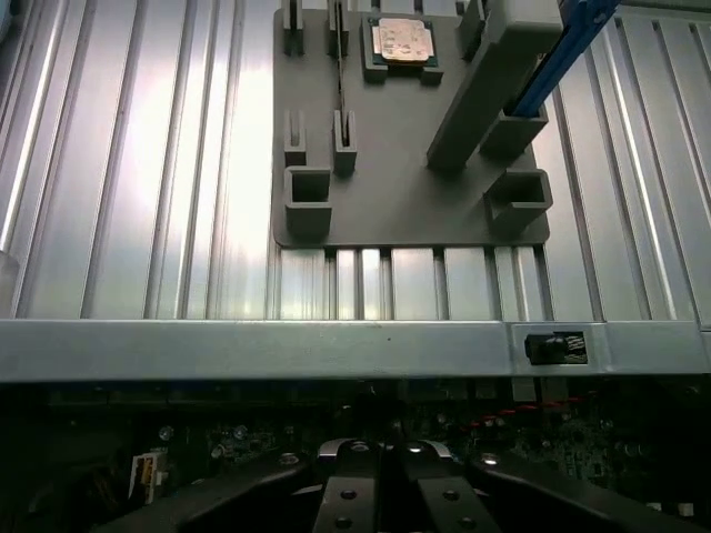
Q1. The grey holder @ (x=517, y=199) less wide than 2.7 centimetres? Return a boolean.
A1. False

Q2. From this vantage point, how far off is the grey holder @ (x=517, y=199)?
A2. 0.324 metres

